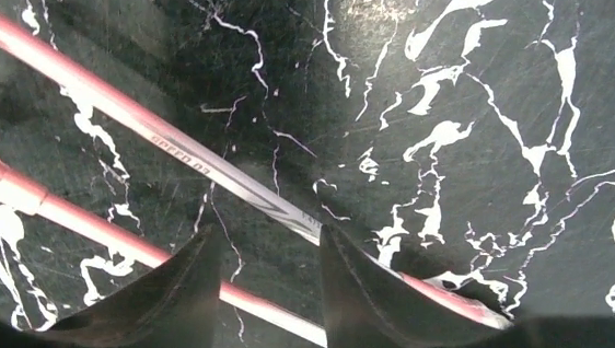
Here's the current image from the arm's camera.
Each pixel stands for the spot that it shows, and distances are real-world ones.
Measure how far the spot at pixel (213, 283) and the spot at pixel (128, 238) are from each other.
6.3 centimetres
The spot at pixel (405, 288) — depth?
9.5 centimetres
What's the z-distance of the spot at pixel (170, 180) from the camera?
15.9 centimetres
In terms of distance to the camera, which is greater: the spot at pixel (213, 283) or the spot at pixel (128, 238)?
the spot at pixel (128, 238)
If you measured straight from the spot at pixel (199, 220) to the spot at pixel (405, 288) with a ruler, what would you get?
9.8 centimetres
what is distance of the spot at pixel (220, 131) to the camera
14.9 centimetres
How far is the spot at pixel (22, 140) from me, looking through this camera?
14.5 centimetres
